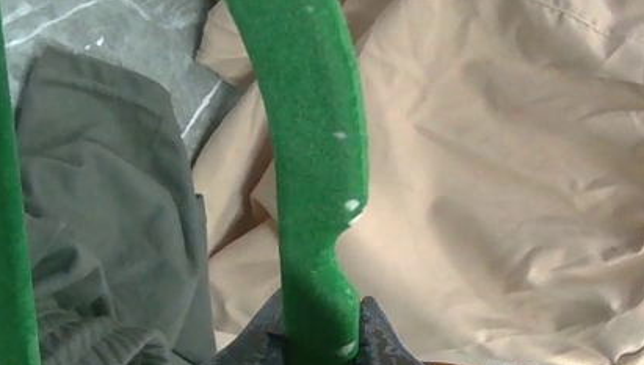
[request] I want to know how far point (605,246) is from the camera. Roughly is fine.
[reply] 0.41 m.
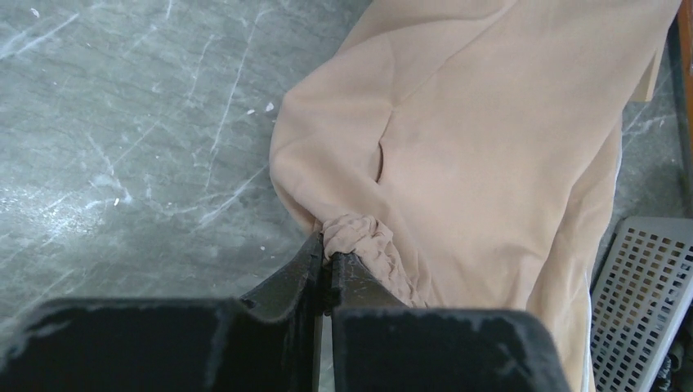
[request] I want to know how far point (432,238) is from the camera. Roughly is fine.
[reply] 0.25 m.
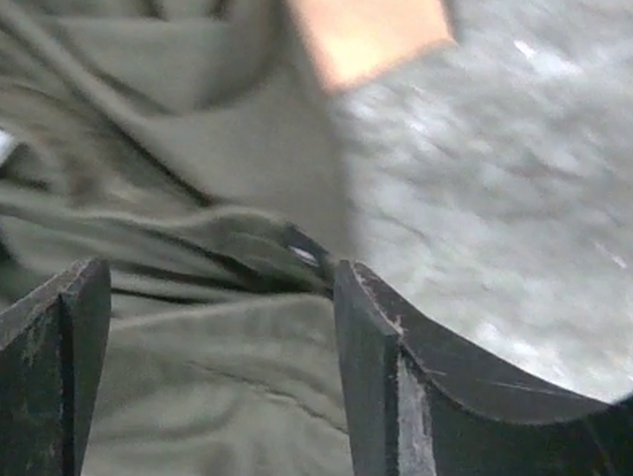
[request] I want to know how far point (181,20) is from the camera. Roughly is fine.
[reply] 0.26 m.
